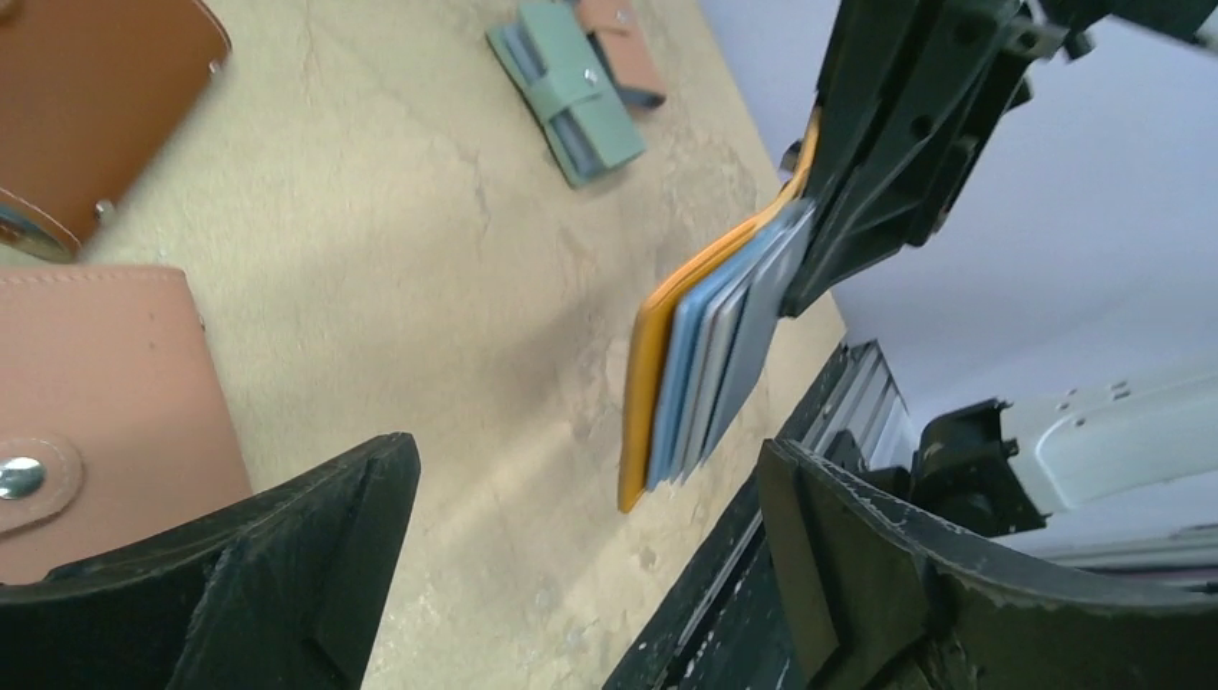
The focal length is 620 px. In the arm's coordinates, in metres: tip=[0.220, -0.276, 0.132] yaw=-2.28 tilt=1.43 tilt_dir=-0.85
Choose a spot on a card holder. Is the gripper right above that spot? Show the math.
Card holder: pixel (539, 43)
Going straight down, the gripper lands at: (353, 535)
Error right in the picture ≈ 0.027 m
Error up in the picture ≈ 0.277 m
Picture right, in the arm's axes = (cos(yaw), sin(yaw)) = (cos(-2.28), sin(-2.28)) = (-0.651, -0.759)
Picture up, in the arm's axes = (-sin(yaw), cos(yaw)) = (0.759, -0.651)
Move = error right · picture right + error up · picture up = 0.027 · (-0.651, -0.759) + 0.277 · (0.759, -0.651) = (0.193, -0.201) m
New position = tip + move = (0.220, -0.276) + (0.193, -0.201) = (0.413, -0.477) m
Distance to move = √(0.193² + (-0.201)²) = 0.279 m
Lined up (within 0.02 m)? 0.279 ≥ 0.02, so no
